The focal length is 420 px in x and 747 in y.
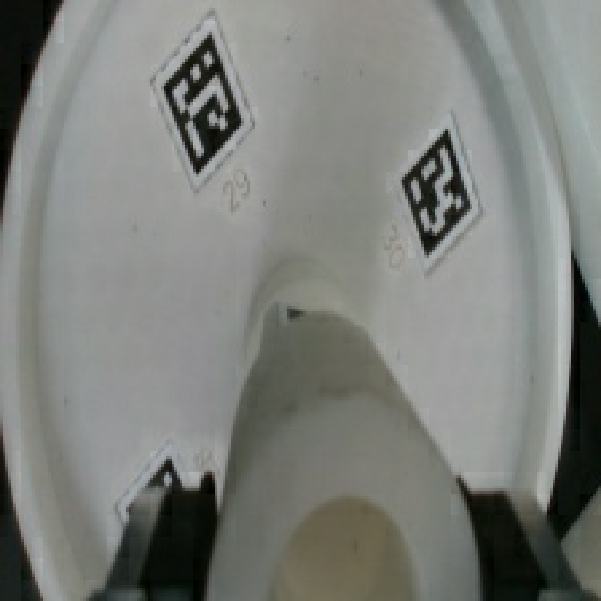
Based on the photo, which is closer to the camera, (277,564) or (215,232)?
(277,564)

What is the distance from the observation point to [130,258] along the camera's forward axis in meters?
0.151

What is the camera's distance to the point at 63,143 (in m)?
0.144

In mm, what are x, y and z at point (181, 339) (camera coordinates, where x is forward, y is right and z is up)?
(156, -45, -9)

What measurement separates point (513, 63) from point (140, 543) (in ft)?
0.471

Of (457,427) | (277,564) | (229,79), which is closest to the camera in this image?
(277,564)

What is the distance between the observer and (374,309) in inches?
6.38

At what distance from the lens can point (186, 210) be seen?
0.151 metres

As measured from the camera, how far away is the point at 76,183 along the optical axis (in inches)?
5.76

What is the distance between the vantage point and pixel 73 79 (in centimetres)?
13.9

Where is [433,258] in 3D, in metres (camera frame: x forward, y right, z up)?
(0.162, 0.049, 0.008)

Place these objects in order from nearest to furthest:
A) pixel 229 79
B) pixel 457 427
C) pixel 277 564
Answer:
pixel 277 564 → pixel 229 79 → pixel 457 427

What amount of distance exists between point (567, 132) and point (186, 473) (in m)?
0.154

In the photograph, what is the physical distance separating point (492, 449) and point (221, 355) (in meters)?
0.110

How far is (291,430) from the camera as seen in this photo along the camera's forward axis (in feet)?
0.219

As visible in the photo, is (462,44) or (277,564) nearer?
(277,564)

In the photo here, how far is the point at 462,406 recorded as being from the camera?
16.9 centimetres

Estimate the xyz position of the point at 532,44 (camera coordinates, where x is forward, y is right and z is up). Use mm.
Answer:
(145, 77, 48)

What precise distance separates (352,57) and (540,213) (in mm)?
76

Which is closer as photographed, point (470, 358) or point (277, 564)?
point (277, 564)

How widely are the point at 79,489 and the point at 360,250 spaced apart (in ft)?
0.379

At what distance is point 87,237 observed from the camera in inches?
5.85

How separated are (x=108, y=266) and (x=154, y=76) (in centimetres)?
4.1
